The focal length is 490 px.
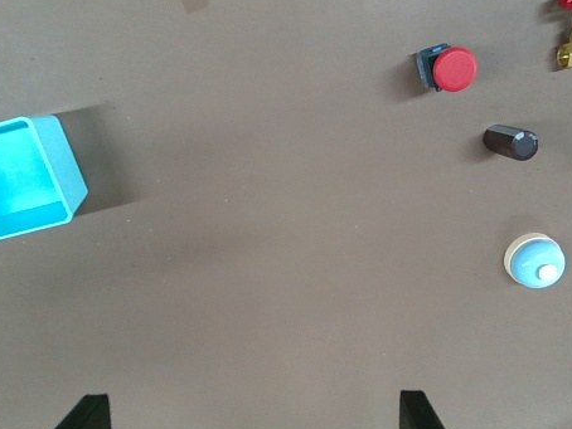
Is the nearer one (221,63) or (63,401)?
(221,63)

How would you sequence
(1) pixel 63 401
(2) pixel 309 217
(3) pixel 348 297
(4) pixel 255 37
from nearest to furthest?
1. (4) pixel 255 37
2. (2) pixel 309 217
3. (3) pixel 348 297
4. (1) pixel 63 401

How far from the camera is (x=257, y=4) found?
1.582 feet

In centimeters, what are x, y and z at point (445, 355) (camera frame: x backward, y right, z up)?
(-62.9, 20.7, -18.3)

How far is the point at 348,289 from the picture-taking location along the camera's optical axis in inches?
23.37

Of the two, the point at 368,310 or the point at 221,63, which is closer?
the point at 221,63

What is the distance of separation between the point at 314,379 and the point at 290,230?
21.3cm

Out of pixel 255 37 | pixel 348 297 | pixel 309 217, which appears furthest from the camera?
pixel 348 297

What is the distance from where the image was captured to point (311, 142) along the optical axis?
531 mm

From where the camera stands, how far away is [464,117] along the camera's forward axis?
1.721 feet

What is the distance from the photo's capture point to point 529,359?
0.634 m

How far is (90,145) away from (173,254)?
15.3 cm

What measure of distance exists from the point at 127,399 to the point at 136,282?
6.97 inches

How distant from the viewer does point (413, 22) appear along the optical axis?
1.609 feet

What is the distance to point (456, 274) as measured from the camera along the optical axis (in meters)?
0.589

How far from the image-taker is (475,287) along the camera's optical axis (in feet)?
1.953

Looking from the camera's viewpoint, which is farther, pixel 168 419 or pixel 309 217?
pixel 168 419

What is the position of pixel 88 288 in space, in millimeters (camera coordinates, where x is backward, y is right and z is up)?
(-586, -237, -90)

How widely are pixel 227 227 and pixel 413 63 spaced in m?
0.269

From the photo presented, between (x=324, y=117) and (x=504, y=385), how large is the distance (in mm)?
437

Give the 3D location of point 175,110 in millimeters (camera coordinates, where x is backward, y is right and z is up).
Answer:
(-516, -116, 110)

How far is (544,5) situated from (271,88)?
11.31 inches

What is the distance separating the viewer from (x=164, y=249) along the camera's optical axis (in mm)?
571
